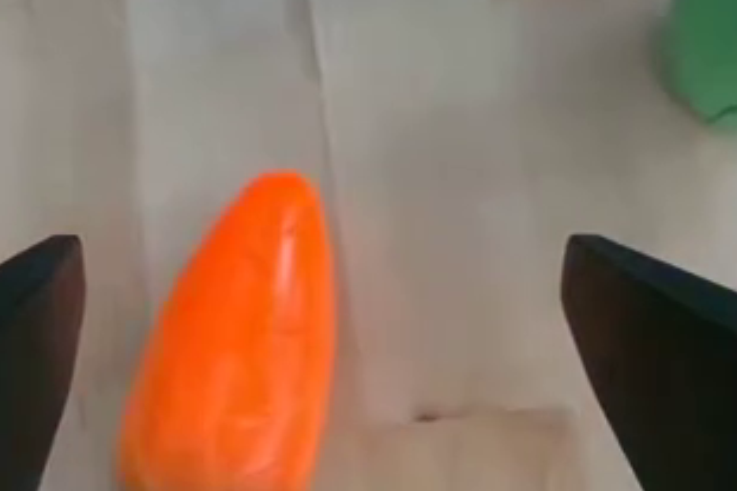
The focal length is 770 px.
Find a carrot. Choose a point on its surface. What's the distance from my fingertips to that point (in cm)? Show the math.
Where the fingertips would meet: at (346, 267), depth ≈ 10.9 cm
Carrot: at (242, 340), depth ≈ 14.1 cm
Ahead = object depth - fingertip depth = 14.1 - 10.9 = 3.2 cm
Right of the fingertips ≈ -1.6 cm
Down from the fingertips ≈ 1.9 cm
Total distance = √(ahead² + right² + down²) = √(3.2² + (-1.6)² + 1.9²) = 4.1 cm
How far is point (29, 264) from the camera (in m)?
0.091
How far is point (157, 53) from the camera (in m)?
0.193
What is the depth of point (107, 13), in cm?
19.8
